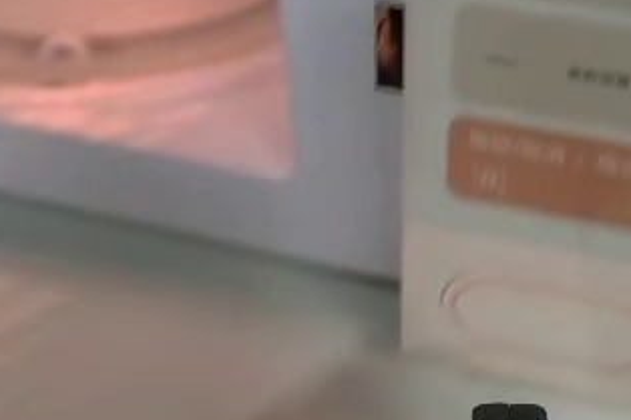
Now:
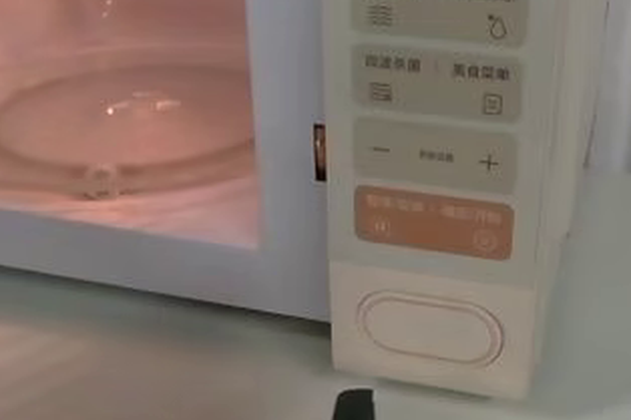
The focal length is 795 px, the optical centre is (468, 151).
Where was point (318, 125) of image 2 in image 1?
[391, 8]
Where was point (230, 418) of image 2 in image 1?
out of view
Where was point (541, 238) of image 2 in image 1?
out of view
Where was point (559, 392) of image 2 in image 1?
out of view
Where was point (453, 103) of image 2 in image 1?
out of view
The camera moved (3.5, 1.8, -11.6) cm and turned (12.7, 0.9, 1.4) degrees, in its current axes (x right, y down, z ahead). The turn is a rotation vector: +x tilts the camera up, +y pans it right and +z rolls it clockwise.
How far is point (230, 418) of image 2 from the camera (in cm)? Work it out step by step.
Match in image 1: out of view, so can't triangulate
Depth by eye ≈ 31.3 cm
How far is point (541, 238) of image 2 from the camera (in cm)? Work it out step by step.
Match in image 1: out of view, so can't triangulate
Depth by eye ≈ 28.2 cm
